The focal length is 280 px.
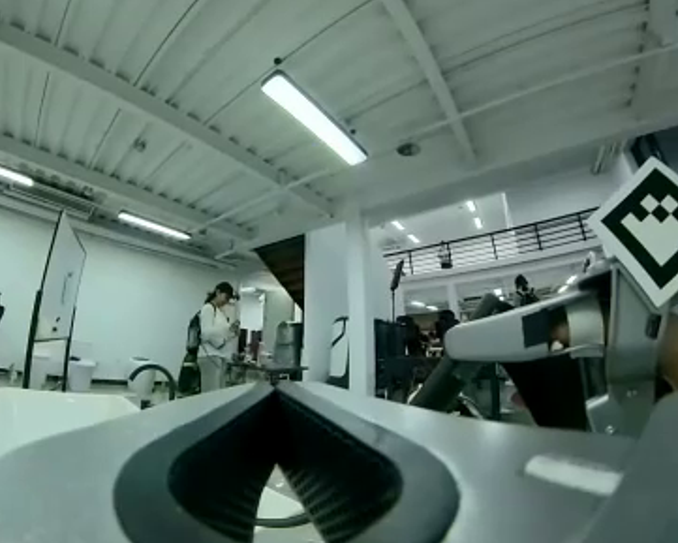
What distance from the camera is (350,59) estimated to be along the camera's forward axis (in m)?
1.834

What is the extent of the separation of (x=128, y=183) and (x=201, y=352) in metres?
2.539

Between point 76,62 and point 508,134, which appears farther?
point 508,134

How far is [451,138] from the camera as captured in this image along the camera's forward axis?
2837mm

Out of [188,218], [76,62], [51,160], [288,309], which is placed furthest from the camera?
[288,309]

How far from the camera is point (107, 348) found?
370.0 centimetres

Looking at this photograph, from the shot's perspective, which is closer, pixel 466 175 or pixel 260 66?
pixel 260 66

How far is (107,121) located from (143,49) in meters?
1.035

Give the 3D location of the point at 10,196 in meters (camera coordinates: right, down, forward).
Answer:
(-4.625, -1.017, 2.269)

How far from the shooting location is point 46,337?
4.012ft

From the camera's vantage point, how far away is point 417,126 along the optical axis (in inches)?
103.89

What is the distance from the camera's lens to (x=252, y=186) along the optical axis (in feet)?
11.527

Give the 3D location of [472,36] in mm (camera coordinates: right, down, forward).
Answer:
(1069, -1647, 1668)

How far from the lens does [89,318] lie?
3.483 metres

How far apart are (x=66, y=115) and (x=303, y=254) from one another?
13.601 feet

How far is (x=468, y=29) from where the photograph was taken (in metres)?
1.610

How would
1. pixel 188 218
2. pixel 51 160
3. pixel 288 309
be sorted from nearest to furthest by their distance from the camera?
pixel 51 160, pixel 188 218, pixel 288 309

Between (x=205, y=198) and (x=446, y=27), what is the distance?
11.411 ft

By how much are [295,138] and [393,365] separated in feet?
8.113

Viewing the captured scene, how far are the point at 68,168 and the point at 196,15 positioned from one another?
2664 millimetres

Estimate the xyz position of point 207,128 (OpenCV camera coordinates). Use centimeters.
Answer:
(-121.8, -138.7, 231.8)

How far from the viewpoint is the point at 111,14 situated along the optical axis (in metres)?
1.051

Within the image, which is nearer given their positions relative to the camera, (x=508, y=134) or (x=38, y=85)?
(x=38, y=85)
